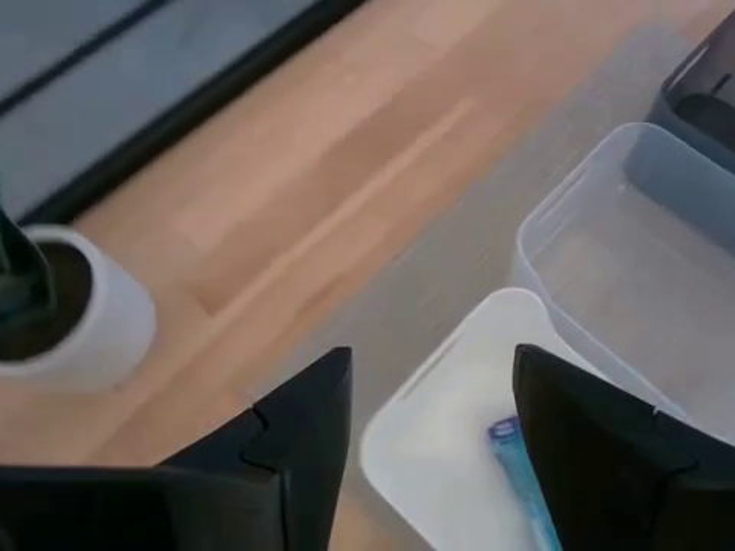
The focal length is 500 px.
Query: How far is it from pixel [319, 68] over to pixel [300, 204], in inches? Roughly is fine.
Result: Straight line: 6 inches.
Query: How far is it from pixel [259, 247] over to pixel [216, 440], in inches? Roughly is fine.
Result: Straight line: 13 inches.
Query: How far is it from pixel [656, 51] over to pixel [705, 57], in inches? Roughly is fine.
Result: Straight line: 4 inches.
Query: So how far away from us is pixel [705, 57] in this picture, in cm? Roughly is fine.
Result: Its depth is about 37 centimeters.
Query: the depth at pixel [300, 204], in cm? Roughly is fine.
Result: Approximately 41 centimeters.
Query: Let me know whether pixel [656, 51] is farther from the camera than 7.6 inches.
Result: Yes.
